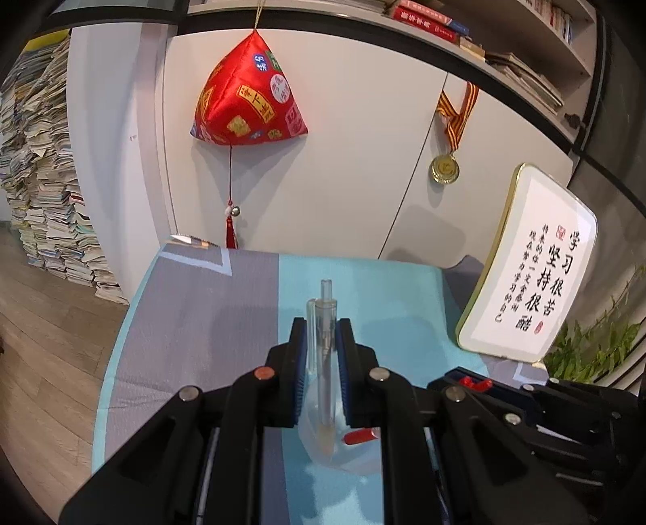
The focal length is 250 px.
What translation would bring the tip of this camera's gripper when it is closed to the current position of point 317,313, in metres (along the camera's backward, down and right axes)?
(0.010, -0.010, -0.003)

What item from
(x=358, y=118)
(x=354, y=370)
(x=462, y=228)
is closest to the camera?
(x=354, y=370)

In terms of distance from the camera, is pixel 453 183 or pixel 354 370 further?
pixel 453 183

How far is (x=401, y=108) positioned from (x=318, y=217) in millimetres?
289

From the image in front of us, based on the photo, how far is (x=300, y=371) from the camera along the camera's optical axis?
82mm

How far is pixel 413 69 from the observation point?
31.5 centimetres

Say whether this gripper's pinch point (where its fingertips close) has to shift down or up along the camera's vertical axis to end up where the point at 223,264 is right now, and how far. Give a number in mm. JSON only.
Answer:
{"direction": "up", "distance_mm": 34}

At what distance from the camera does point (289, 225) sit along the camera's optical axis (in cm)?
54.5

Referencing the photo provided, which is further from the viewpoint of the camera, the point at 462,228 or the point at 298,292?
the point at 462,228

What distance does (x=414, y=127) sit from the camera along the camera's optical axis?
0.395 m

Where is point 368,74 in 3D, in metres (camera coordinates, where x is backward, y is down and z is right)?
(-0.327, -0.323, 0.075)

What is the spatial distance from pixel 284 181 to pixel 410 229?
1.018 feet

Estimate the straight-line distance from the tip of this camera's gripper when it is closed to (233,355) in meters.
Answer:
0.131

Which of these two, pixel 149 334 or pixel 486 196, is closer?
pixel 149 334

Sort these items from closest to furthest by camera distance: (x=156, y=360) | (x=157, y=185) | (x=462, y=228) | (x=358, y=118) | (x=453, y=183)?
(x=156, y=360) < (x=358, y=118) < (x=157, y=185) < (x=453, y=183) < (x=462, y=228)

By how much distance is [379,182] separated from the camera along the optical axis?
47.9 cm

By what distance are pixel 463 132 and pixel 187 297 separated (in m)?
0.550

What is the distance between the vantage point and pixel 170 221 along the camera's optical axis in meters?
0.508

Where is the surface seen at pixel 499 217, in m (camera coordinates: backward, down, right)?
(-0.540, -0.124, 0.474)

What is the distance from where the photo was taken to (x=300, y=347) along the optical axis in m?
0.094

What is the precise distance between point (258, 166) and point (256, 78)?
207 millimetres

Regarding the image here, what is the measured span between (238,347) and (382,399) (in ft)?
0.616

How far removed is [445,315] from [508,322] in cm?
9.1

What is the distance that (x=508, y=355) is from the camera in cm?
25.5

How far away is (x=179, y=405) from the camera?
2.20 inches

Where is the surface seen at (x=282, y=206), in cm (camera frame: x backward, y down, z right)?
(-51.0, -12.2, -8.9)

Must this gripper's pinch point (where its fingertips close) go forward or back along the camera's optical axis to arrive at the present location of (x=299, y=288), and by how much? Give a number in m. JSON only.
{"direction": "forward", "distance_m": 0.160}
